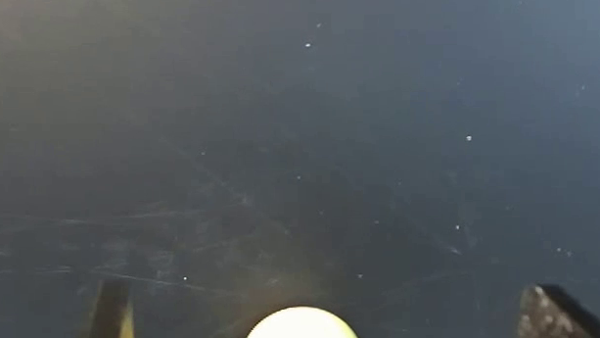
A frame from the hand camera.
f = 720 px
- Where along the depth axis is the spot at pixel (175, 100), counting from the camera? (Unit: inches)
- 18.2 inches
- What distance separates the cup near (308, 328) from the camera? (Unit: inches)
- 18.0 inches
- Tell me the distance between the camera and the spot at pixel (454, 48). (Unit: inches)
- 18.7 inches
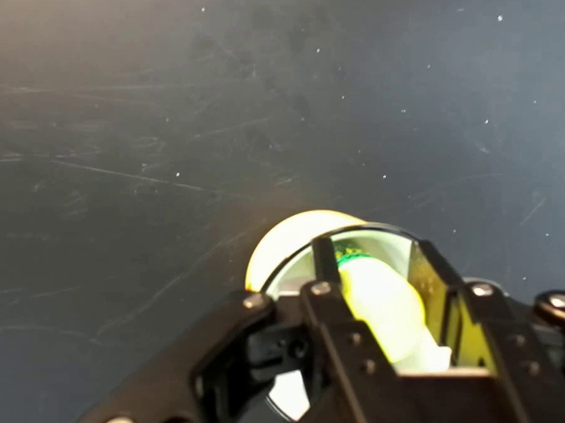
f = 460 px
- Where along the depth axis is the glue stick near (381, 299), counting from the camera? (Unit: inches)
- 5.7 inches
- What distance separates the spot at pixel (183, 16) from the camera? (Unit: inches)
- 9.7 inches
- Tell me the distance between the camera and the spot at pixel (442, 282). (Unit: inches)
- 5.4 inches
